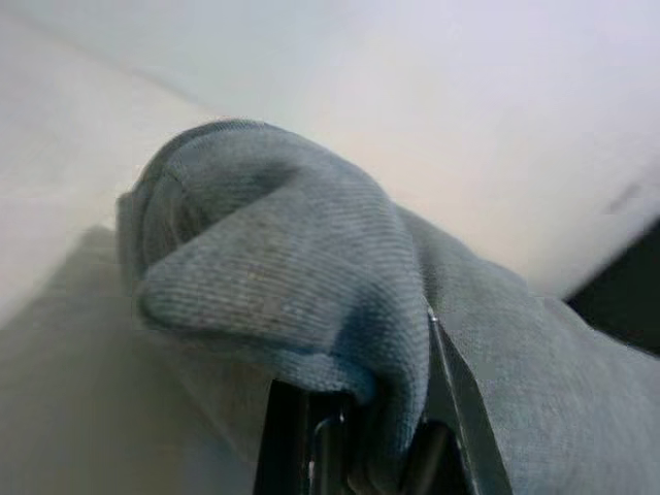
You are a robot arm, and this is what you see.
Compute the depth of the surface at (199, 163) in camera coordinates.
Roughly 3.7 inches
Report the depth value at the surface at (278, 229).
Roughly 2.4 inches
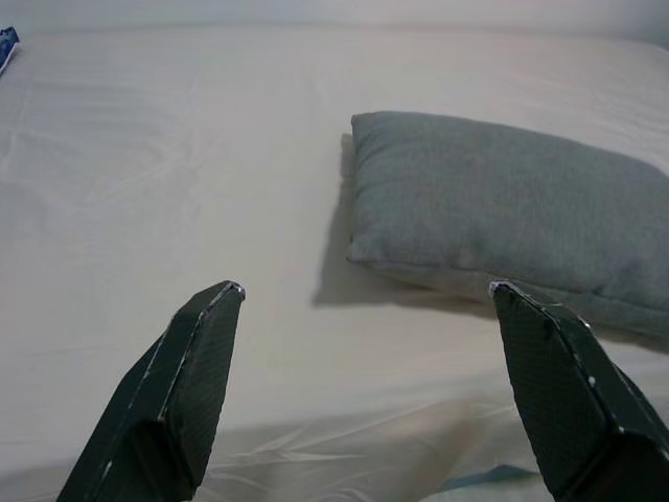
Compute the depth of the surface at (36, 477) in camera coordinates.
Roughly 12.8 inches
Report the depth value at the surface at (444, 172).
Roughly 14.9 inches
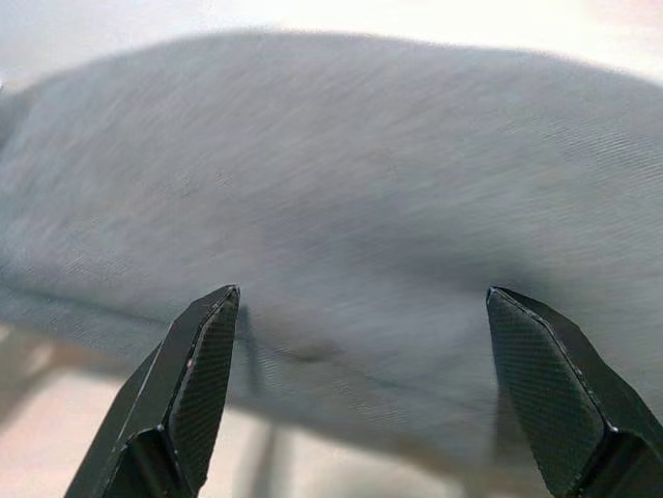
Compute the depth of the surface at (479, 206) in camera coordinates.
Roughly 4.0 inches
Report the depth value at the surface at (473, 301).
Roughly 4.1 inches
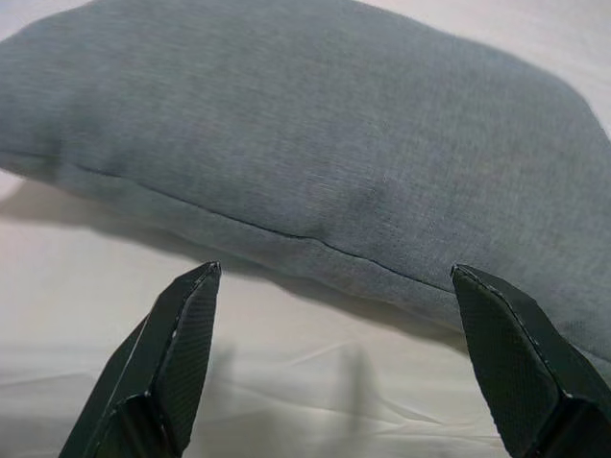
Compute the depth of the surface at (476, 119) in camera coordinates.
Roughly 6.9 inches
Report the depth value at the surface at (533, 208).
Roughly 6.5 inches
